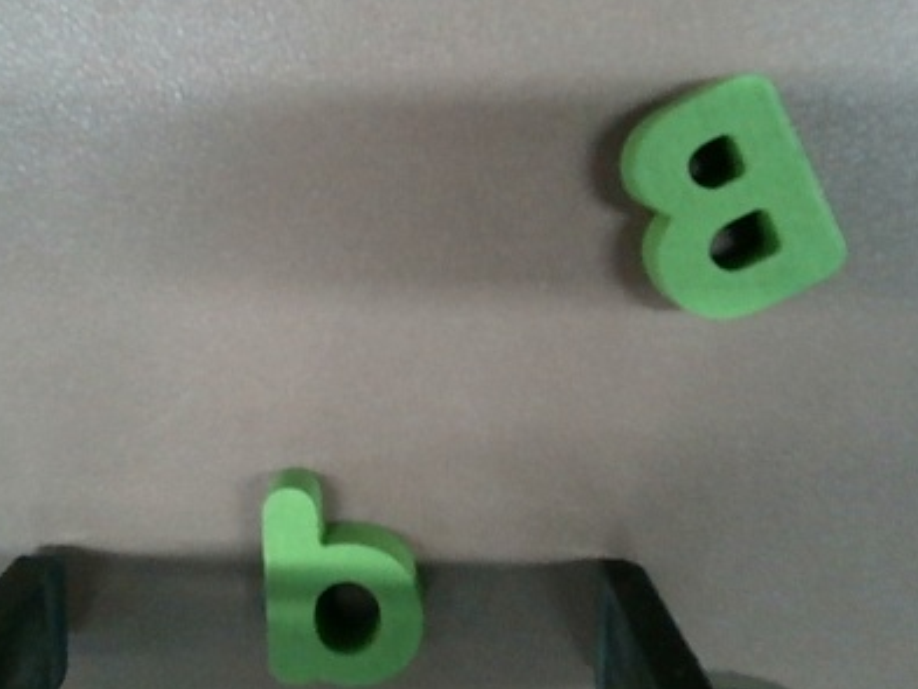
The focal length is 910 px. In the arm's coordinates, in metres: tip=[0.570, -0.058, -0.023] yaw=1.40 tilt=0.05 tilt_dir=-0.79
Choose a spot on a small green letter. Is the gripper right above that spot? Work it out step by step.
Small green letter: pixel (325, 568)
Going straight down, the gripper lands at: (331, 606)
Offset right in the picture ≈ 0.002 m
Offset up in the picture ≈ 0.020 m
Picture right, in the arm's axes = (cos(yaw), sin(yaw)) = (cos(1.40), sin(1.40)) = (0.170, 0.985)
Picture up, in the arm's axes = (-sin(yaw), cos(yaw)) = (-0.985, 0.170)
Move = offset right · picture right + offset up · picture up = 0.002 · (0.170, 0.985) + 0.020 · (-0.985, 0.170) = (-0.019, 0.005) m
Goal = tip + move = (0.570, -0.058) + (-0.019, 0.005) = (0.551, -0.053) m
Length of the move = √((-0.019)² + 0.005²) = 0.01965 m
Lined up (within 0.02 m)? 0.01965 < 0.02, so yes
